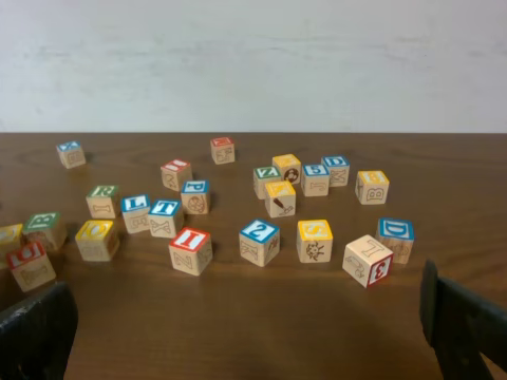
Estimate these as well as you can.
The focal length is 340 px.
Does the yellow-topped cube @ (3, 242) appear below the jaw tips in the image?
no
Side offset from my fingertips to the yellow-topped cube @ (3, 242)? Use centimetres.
left 23.6
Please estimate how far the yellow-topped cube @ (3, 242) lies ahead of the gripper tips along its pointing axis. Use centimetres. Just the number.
20.4
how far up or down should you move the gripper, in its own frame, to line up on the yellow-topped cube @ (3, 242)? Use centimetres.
down 11.3
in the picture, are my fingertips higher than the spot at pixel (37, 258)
no
